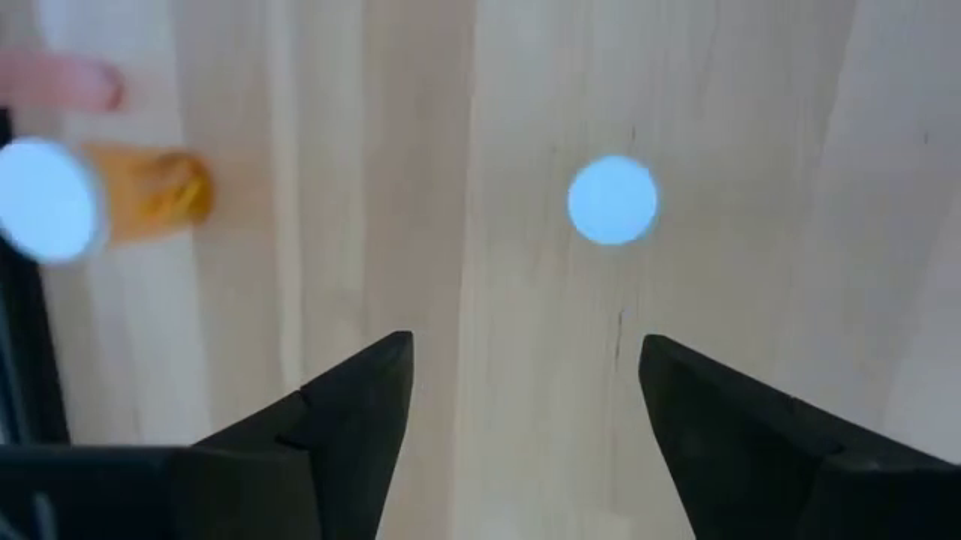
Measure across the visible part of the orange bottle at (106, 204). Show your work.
Physical size ≈ 4.2 cm
Endpoints: (106, 144), (106, 246)
Size in the image = 246 − 144 = 102 px
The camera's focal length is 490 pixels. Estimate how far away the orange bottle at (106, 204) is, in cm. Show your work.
Distance = focal length × physical size ÷ size in the image = 490 × 4.2 ÷ 102 = 20.2 cm
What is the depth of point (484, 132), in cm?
20.7
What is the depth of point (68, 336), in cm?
27.6
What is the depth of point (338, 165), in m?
0.222
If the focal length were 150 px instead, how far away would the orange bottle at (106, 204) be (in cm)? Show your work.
Distance = focal length × physical size ÷ size in the image = 150 × 4.2 ÷ 102 = 6.2 cm
